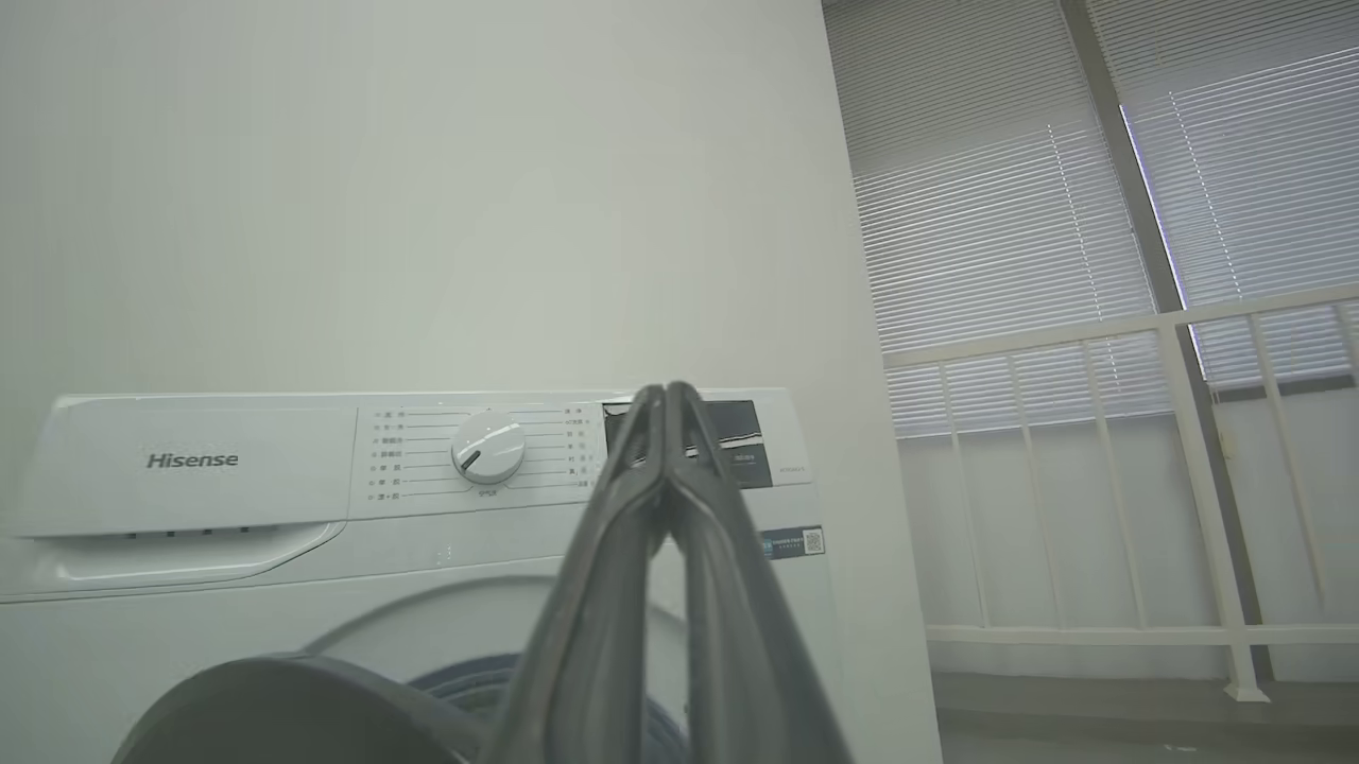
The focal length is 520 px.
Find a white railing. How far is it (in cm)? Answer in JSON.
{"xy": [1234, 635], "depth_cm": 117.9}
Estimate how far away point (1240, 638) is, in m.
1.17
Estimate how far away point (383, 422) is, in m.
0.41
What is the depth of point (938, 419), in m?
1.55
